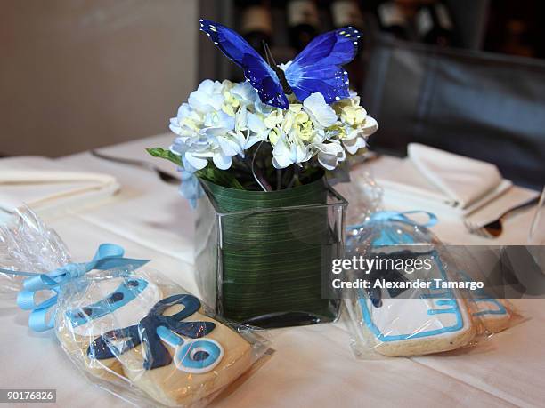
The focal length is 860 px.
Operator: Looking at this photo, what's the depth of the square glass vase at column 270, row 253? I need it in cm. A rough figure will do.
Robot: About 67 cm
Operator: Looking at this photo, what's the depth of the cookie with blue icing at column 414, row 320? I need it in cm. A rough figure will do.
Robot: About 66 cm
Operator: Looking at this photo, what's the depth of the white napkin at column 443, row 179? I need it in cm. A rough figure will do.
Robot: About 95 cm
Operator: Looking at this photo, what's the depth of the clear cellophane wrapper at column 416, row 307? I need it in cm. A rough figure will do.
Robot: About 67 cm
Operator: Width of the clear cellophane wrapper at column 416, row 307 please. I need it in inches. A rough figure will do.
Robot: About 5 in
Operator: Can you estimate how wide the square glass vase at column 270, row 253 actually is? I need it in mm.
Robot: About 115 mm
